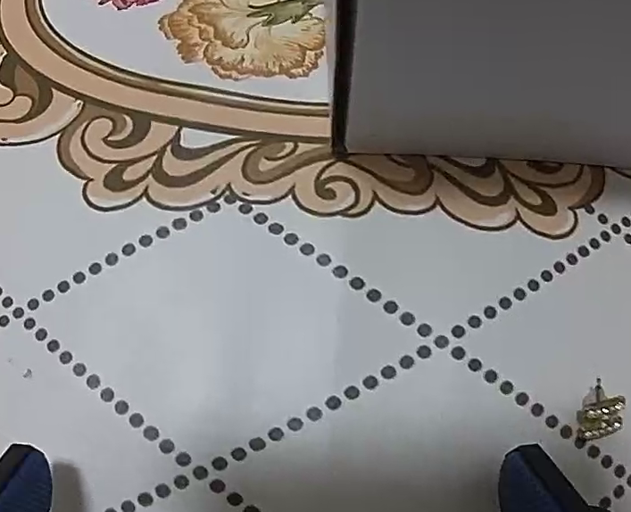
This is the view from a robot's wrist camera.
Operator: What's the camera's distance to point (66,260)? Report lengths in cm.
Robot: 13.3 centimeters
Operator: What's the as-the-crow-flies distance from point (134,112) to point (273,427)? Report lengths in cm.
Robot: 9.7 centimeters
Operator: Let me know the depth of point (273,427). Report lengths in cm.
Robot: 11.9 centimeters
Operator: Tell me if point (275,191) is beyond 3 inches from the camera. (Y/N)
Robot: Y
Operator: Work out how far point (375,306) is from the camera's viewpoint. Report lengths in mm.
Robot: 130 millimeters
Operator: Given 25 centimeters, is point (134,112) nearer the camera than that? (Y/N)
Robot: Y
